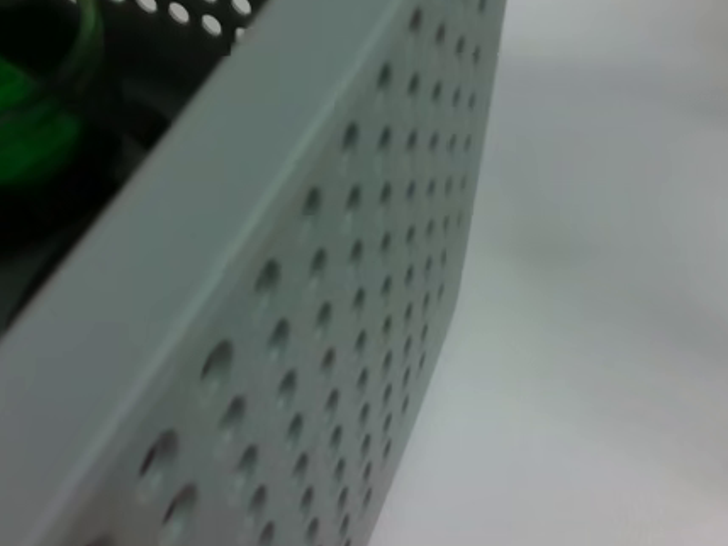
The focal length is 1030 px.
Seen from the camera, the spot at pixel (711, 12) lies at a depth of 31.6 cm.
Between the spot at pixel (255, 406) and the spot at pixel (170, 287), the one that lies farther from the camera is the spot at pixel (255, 406).
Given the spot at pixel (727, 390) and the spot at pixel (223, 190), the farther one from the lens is the spot at pixel (727, 390).
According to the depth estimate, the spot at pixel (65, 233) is 25.9 cm from the camera.
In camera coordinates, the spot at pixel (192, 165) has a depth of 7.4 cm.
